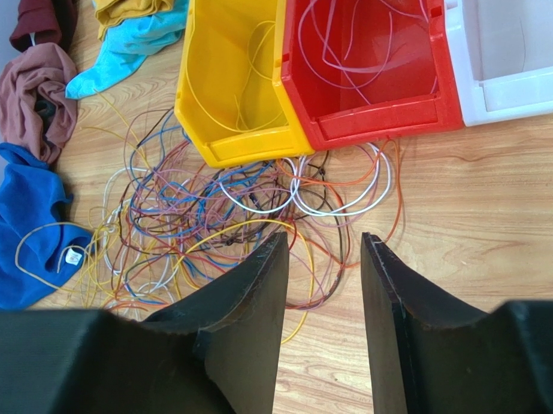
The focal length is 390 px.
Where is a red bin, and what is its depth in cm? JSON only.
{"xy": [367, 72], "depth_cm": 34.5}
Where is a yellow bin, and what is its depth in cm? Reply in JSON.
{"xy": [245, 130], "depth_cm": 36.9}
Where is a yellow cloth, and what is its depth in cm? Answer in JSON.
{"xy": [125, 0], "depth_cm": 46.9}
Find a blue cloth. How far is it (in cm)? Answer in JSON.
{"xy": [144, 34], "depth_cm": 46.7}
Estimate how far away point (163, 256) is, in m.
0.447
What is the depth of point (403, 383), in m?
0.067
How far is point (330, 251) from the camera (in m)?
0.334
